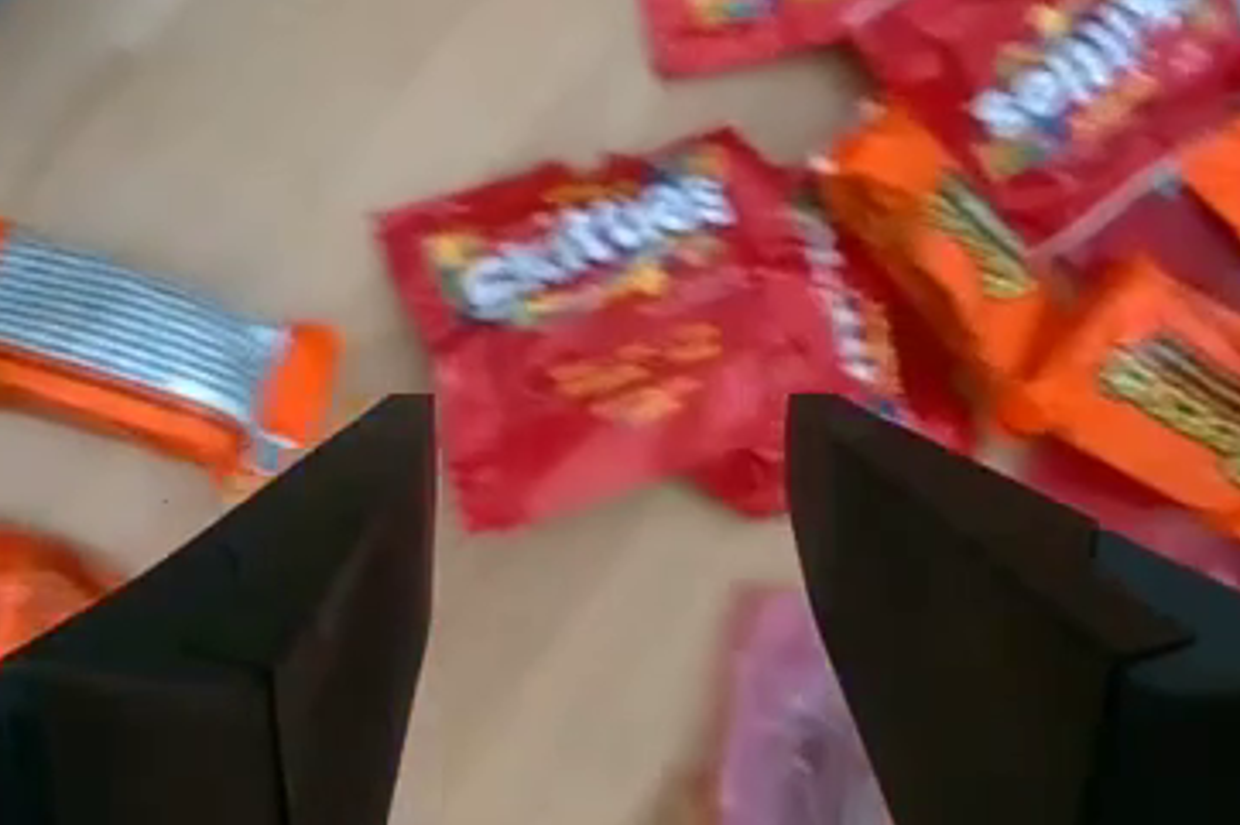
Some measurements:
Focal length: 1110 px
Q1. depth from camera for the red candy packet @ <608, 292>
Give it in centimetres. Digits only.
A1. 22

Q2. Does a 15 cm opening suffice to grasp the red candy packet @ <608, 292> across its width? Write 1 for yes and 0 for no.
A2. 1

